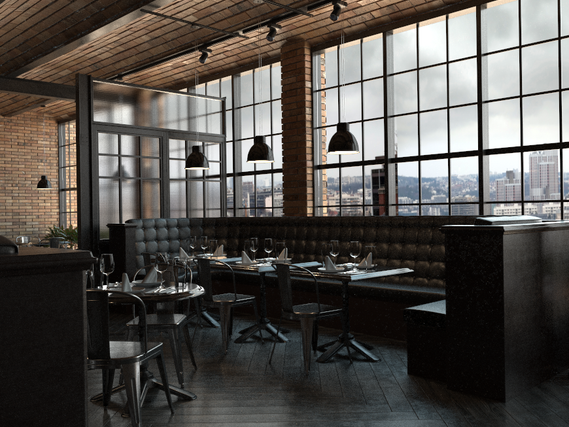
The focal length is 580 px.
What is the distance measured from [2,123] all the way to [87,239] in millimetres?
6993

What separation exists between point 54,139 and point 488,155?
10.9 meters

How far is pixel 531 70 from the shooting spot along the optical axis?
5772 millimetres

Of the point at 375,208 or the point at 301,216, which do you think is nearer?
the point at 375,208

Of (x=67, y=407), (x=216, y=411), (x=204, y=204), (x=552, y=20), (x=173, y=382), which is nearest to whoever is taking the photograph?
(x=67, y=407)

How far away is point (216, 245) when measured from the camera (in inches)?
254

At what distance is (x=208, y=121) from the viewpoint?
8.96m

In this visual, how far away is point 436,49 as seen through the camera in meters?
6.56

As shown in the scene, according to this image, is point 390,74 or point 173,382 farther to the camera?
point 390,74

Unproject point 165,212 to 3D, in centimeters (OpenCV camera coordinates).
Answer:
(-170, -2, 838)

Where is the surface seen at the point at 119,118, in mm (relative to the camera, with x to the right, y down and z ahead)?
(-2239, -1287, 7926)

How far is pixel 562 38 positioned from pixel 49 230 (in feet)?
38.7

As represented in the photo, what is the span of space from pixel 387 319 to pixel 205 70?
5.54 meters

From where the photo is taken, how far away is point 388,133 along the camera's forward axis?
6.98m

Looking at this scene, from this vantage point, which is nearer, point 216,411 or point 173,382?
point 216,411

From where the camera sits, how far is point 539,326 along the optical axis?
13.6 feet

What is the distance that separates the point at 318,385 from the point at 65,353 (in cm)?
274

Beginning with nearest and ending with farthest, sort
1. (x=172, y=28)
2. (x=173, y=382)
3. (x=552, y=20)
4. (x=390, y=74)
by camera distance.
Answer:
(x=173, y=382) → (x=552, y=20) → (x=390, y=74) → (x=172, y=28)

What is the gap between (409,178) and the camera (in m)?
6.84

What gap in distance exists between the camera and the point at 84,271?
5.94 feet

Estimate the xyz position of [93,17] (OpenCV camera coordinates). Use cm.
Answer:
(-223, -229, 681)

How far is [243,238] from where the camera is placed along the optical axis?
8.07 metres

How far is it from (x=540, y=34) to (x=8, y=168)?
37.6 ft
